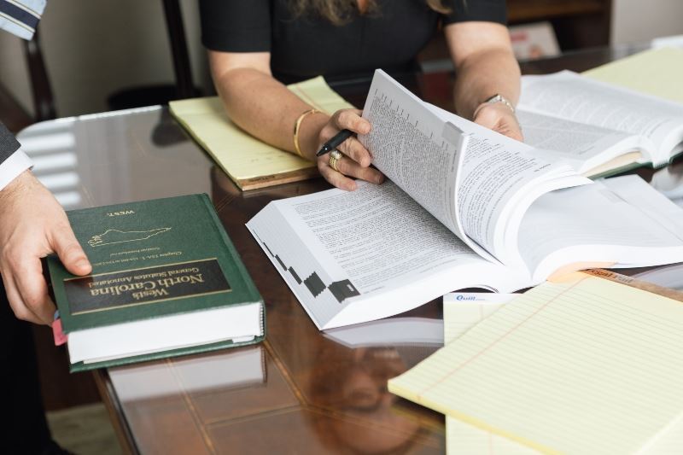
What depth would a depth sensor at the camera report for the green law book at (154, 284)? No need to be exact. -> 1.2 meters
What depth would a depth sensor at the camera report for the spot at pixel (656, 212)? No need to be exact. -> 1.3 meters
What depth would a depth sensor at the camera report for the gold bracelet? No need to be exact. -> 1.5 meters
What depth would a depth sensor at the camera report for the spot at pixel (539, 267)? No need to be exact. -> 1.2 meters
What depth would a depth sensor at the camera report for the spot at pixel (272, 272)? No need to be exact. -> 1.3 meters
